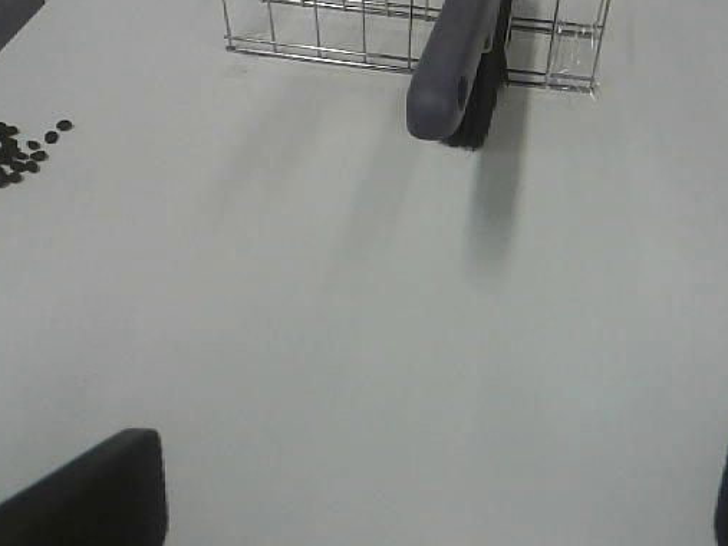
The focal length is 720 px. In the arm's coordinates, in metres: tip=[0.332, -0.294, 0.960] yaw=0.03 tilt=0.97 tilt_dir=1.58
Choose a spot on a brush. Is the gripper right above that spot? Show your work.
Brush: at (455, 45)
Going straight down, the gripper lands: below the picture
Error right in the picture ≈ 0.015 m
Error up in the picture ≈ 0.268 m
Picture right, in the arm's axes = (cos(yaw), sin(yaw)) = (cos(0.03), sin(0.03)) = (1.000, 0.030)
Picture up, in the arm's axes = (-sin(yaw), cos(yaw)) = (-0.030, 1.000)
Move = error right × picture right + error up × picture up = 0.015 × (1.000, 0.030) + 0.268 × (-0.030, 1.000) = (0.007, 0.268) m
Goal = tip + move = (0.332, -0.294) + (0.007, 0.268) = (0.339, -0.026) m
Length of the move = √(0.007² + 0.268²) = 0.268 m
Lined up (within 0.02 m)? 0.268 ≥ 0.02, so no
